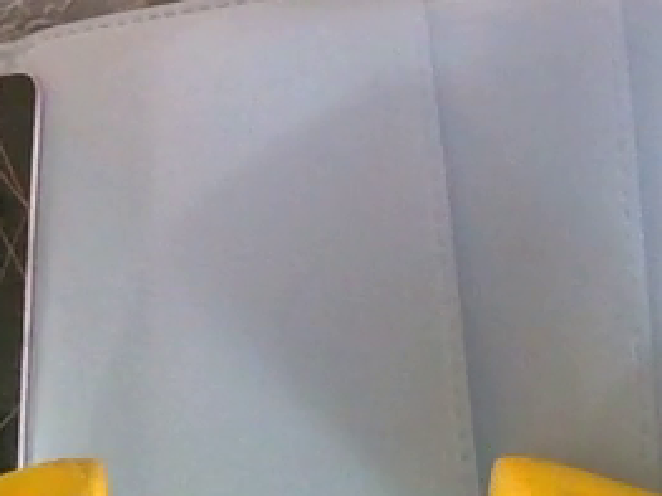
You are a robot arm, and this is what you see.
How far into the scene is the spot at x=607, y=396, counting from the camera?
9.2 centimeters

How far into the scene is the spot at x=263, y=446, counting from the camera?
10.2 centimeters

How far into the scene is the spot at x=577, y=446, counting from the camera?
9.3 centimeters

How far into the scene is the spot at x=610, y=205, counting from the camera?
9.0 centimeters

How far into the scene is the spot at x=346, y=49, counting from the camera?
10.0 centimeters

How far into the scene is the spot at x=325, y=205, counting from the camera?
10.1 centimeters

